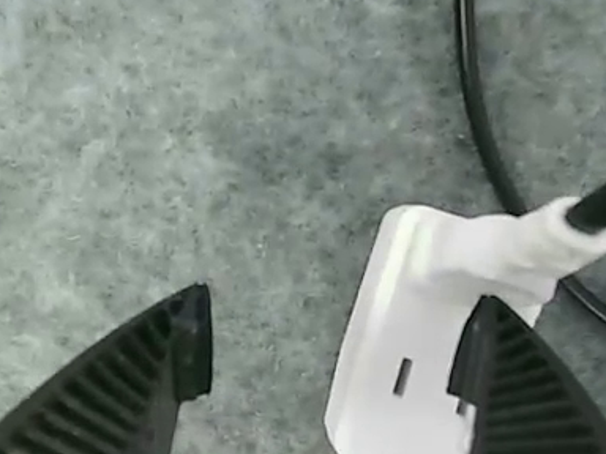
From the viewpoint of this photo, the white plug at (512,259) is 11.5 cm away.
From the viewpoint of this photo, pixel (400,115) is 14.8 cm away.
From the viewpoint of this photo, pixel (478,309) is 12.2 cm away.
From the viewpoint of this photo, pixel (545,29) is 14.7 cm away.
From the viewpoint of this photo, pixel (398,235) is 13.3 cm away.
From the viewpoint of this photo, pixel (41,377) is 15.3 cm away.
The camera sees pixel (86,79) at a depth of 14.5 cm.
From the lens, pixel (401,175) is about 15.0 cm away.
